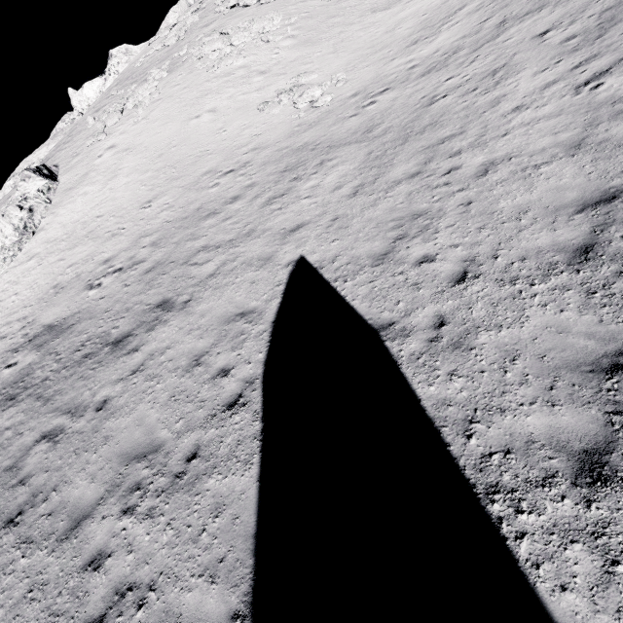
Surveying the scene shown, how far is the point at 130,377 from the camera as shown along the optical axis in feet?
30.3

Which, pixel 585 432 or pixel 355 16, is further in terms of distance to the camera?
pixel 355 16

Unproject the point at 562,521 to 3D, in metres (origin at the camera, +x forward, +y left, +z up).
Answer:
(3.83, -3.08, -2.58)

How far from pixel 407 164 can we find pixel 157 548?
12541 mm

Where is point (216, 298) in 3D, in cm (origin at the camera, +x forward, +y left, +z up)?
(1038, 316, 44)

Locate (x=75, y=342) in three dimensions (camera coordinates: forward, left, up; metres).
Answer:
(12.09, 9.16, -1.19)

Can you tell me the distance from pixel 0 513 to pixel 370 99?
67.5 feet

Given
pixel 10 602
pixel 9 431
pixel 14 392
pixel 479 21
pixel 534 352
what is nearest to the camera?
pixel 534 352

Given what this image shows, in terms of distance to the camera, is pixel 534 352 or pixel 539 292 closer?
pixel 534 352

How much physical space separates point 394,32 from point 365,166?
14.5 m

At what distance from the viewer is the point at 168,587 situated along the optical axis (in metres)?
5.00

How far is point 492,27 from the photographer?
14.7 metres

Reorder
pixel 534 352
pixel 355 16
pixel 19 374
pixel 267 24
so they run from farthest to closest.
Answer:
pixel 267 24, pixel 355 16, pixel 19 374, pixel 534 352

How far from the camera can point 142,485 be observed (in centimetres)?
655

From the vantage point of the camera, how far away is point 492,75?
1220cm

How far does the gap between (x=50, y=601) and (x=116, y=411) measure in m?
3.85

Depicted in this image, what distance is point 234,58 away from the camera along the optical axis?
79.0 feet

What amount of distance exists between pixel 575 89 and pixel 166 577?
1594 cm

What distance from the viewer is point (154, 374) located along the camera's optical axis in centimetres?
892

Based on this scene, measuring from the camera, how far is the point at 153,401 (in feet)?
26.8

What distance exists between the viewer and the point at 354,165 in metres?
12.6

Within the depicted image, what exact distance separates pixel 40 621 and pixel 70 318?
11.3 meters

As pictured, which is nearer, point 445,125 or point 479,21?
point 445,125
